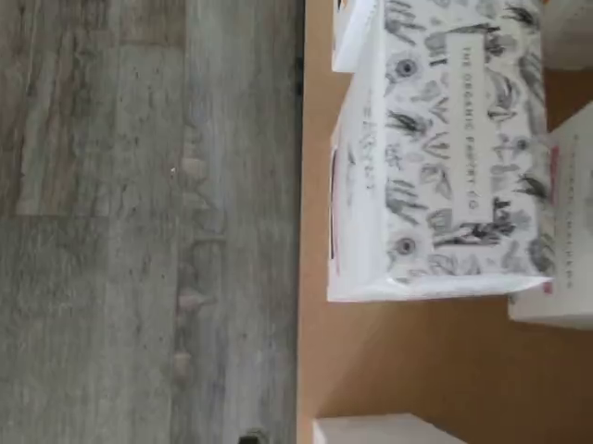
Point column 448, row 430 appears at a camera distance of three hundred seventy-four millimetres.
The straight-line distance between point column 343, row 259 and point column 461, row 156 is one hundred nine millimetres.
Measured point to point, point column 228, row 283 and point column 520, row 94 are two hundred ninety millimetres apart.
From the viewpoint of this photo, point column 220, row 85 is four hundred seventy-six millimetres away.
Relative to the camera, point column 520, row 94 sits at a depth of two hundred sixteen millimetres.
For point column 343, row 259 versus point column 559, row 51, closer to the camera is point column 343, row 259.
